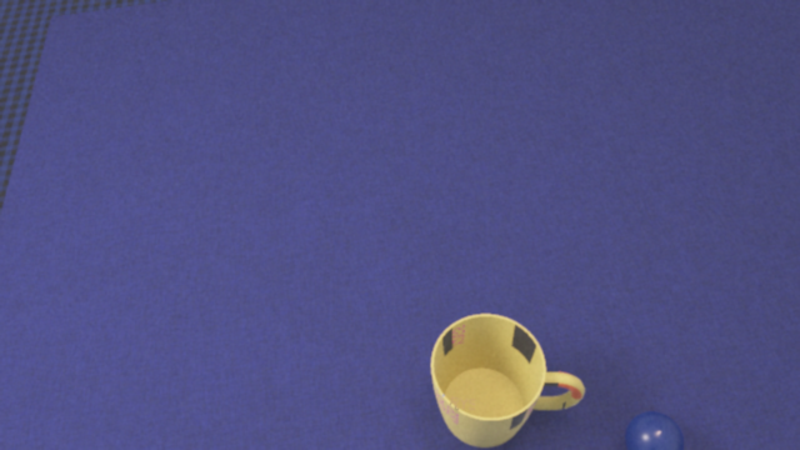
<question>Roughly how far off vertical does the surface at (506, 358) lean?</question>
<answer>7 deg.</answer>
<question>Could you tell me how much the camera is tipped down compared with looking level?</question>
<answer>54 deg.</answer>
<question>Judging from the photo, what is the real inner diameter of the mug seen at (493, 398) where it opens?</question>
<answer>7.5 cm.</answer>
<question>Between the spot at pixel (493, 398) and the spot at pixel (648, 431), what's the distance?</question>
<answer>11.6 cm.</answer>
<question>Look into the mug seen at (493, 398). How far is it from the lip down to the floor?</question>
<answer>7.6 cm.</answer>
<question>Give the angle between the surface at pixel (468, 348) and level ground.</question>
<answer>84 deg.</answer>
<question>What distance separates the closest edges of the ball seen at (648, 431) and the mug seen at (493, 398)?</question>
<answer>4.0 cm.</answer>
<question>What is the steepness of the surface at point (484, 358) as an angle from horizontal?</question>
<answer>82 deg.</answer>
